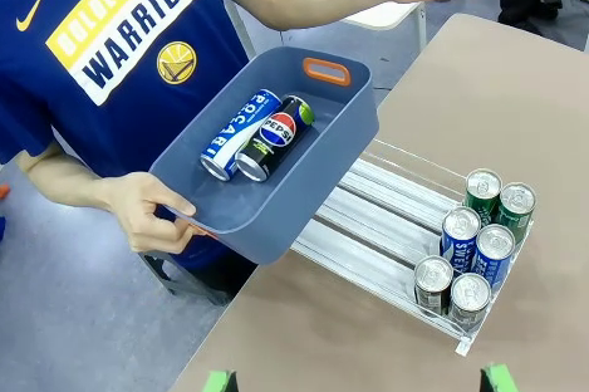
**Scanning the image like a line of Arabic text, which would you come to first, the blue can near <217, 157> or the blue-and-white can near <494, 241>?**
the blue-and-white can

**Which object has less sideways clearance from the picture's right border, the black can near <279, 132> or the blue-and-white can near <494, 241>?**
the blue-and-white can

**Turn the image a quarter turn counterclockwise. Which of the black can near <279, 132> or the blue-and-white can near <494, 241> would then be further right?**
the blue-and-white can

